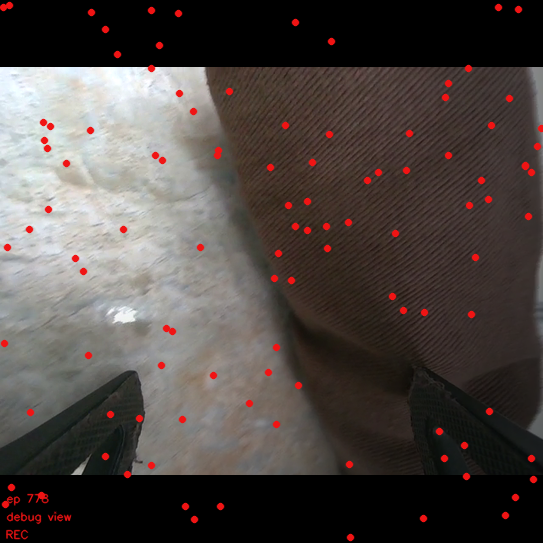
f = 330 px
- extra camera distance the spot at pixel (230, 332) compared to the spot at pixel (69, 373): 4.0 cm
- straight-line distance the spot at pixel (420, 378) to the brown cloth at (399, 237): 3.8 cm
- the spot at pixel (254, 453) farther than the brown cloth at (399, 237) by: 5.1 cm
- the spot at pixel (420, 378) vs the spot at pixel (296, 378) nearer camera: the spot at pixel (420, 378)
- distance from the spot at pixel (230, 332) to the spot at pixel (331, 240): 5.6 cm
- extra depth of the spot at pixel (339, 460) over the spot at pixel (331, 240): 8.6 cm
